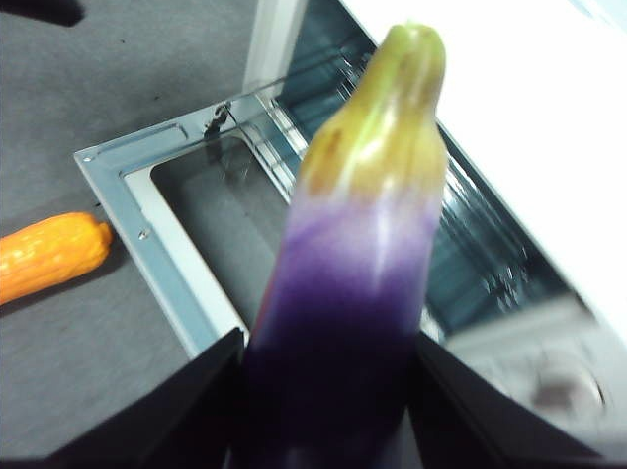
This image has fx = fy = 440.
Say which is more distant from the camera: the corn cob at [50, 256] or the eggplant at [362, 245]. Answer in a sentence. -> Between the corn cob at [50, 256] and the eggplant at [362, 245], the object deeper in the scene is the corn cob.
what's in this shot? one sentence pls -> A dark gripper holds a purple eggplant with a yellow-green top above what looks like an open oven-style door, with an orange vegetable-like item lying on the grey surface to the left.
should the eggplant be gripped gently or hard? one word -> Gently
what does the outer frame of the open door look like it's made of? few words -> Shiny silver metal, by the look
